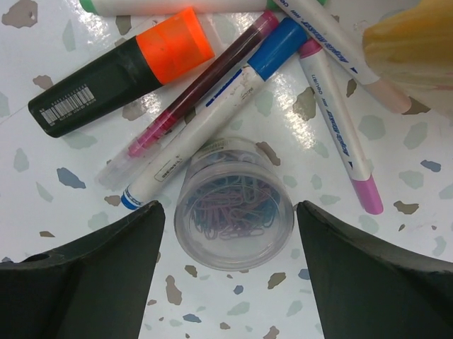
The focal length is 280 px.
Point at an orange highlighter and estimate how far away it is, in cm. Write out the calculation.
Location: (113, 77)
Opposite edges: (36, 121), (205, 32)
Size in pixels = sqrt((205 - 36)**2 + (121 - 32)**2) = 191 px
Physical size ~ 10.4 cm
Distance = focal length * physical size / size in pixels = 280 * 10.4 / 191 = 15.2 cm
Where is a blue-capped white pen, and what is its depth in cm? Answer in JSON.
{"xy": [212, 106], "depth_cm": 15.5}
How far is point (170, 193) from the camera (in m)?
0.19
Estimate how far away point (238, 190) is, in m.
0.13
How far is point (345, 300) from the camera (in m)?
0.09
